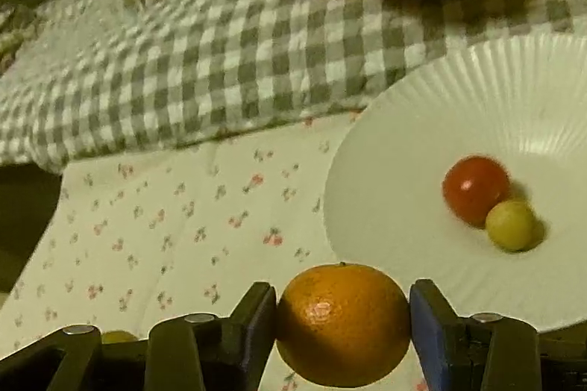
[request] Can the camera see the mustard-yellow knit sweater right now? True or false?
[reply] False
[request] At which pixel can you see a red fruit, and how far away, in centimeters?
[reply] column 474, row 189, 28.5 centimeters
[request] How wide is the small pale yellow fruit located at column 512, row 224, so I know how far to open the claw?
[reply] Approximately 2.7 centimeters
